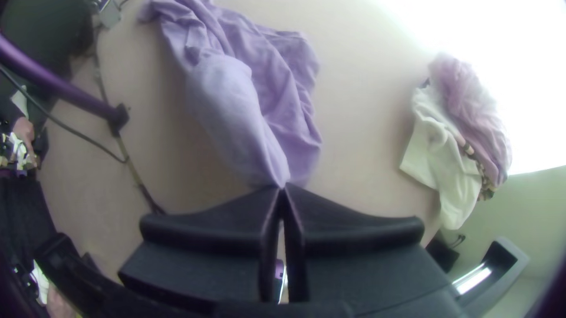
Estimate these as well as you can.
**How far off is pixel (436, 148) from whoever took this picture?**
286 millimetres

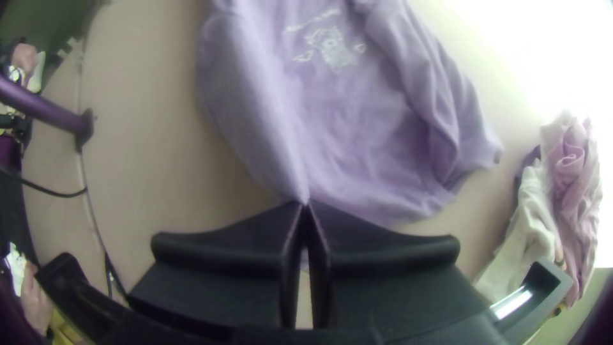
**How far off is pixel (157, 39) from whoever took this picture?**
216 millimetres

